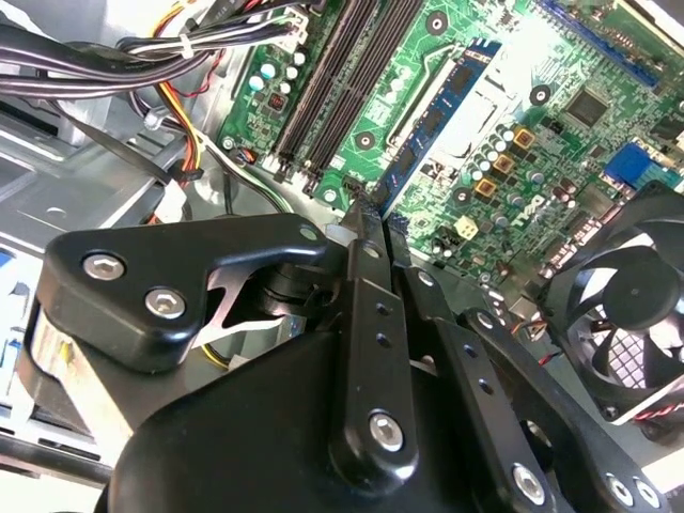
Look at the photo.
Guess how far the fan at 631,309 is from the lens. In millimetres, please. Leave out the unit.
203
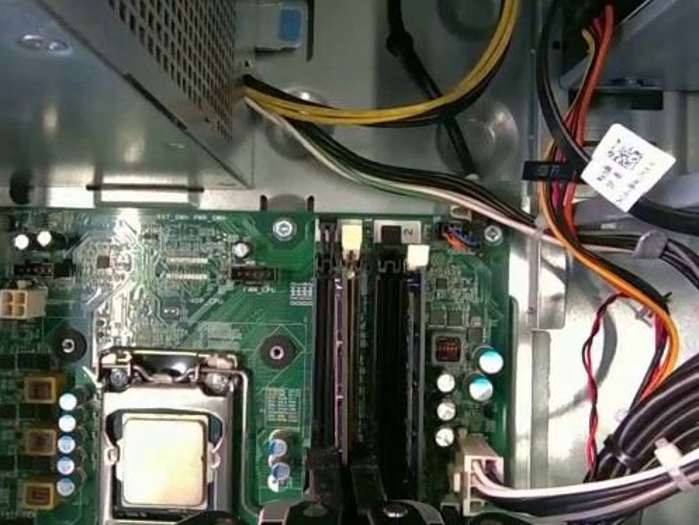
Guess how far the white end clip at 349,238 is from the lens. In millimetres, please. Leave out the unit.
185
